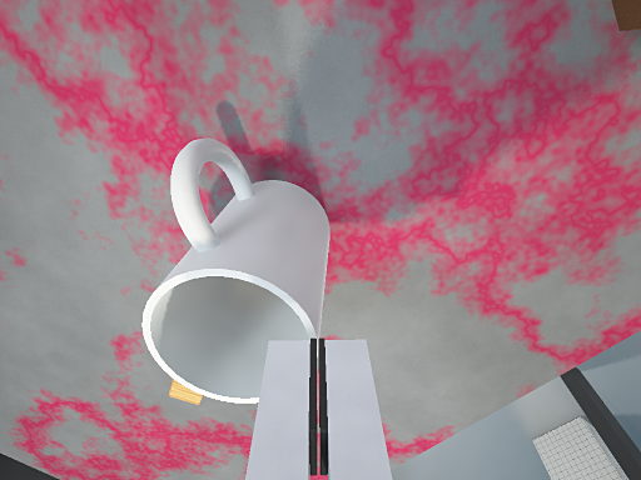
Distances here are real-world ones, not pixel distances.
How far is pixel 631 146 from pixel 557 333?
129mm

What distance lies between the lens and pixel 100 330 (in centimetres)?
27.4

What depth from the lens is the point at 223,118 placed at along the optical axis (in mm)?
192

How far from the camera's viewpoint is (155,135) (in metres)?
0.200

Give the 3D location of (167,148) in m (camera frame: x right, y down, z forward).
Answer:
(-0.089, -0.054, 0.203)

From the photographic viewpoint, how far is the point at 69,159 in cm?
21.0

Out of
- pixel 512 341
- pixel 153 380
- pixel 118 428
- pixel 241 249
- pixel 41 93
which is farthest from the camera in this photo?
pixel 118 428

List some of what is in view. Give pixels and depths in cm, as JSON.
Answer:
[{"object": "mug", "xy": [232, 313], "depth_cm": 19.1}]

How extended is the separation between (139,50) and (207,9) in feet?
0.139

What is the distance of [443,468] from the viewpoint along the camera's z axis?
5.425ft

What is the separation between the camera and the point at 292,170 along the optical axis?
0.203m

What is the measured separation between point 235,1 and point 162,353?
164mm

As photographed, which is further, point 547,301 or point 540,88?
point 547,301

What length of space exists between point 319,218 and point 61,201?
16.8 cm

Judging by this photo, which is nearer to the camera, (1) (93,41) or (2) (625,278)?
(1) (93,41)

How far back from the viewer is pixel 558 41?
16.5 cm

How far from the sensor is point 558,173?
0.193m

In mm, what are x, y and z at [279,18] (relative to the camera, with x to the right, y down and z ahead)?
(-20, -108, 169)
